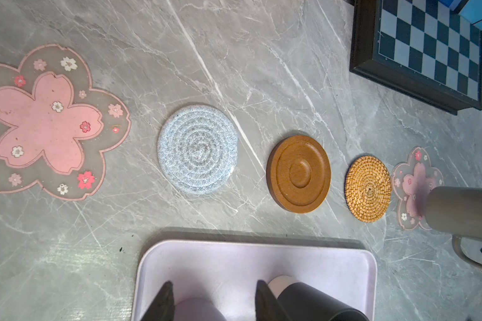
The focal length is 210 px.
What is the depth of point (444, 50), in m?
0.39
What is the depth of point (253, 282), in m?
0.29
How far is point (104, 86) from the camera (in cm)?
24.2
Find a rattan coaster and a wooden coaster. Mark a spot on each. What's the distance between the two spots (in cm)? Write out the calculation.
Rattan coaster: at (368, 188), depth ≈ 36.4 cm
Wooden coaster: at (298, 174), depth ≈ 31.9 cm
Difference in the image plane ≈ 13.9 cm
Depth difference = 36.4 − 31.9 = 4.5 cm
Straight-line distance = √(difference in the image plane² + depth difference²) = √(13.9² + 4.5²) = 14.6 cm
